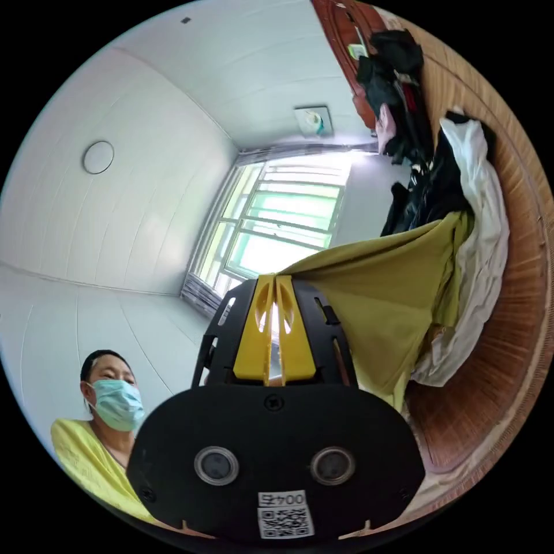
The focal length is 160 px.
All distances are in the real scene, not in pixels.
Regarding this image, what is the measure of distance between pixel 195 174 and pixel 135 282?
2069 millimetres

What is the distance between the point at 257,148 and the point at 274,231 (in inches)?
73.95

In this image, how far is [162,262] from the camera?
2.373m

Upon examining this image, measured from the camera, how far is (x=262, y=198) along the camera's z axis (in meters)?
2.480

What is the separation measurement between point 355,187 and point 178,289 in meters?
3.507

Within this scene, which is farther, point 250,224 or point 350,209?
point 250,224

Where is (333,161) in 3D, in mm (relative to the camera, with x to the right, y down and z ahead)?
(879, -1853, 2002)

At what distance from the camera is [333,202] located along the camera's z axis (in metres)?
1.957

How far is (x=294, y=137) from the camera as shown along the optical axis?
1982 mm

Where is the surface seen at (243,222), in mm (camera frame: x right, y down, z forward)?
(-563, -988, 2559)

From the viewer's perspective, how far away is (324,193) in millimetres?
2032

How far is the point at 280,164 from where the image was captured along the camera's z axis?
2404 millimetres

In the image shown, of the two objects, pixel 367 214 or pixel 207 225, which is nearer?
pixel 367 214

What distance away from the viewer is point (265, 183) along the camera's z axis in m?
2.499

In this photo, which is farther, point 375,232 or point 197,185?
point 197,185

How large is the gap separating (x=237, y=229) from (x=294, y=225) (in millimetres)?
1001

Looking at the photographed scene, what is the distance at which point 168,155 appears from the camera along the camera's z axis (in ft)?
5.274

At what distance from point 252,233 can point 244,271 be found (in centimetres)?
60.9

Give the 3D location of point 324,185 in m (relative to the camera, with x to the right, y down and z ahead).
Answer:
(0.685, -1.384, 2.028)

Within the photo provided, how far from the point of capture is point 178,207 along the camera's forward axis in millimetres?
2224

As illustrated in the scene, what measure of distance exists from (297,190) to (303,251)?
101.6 cm
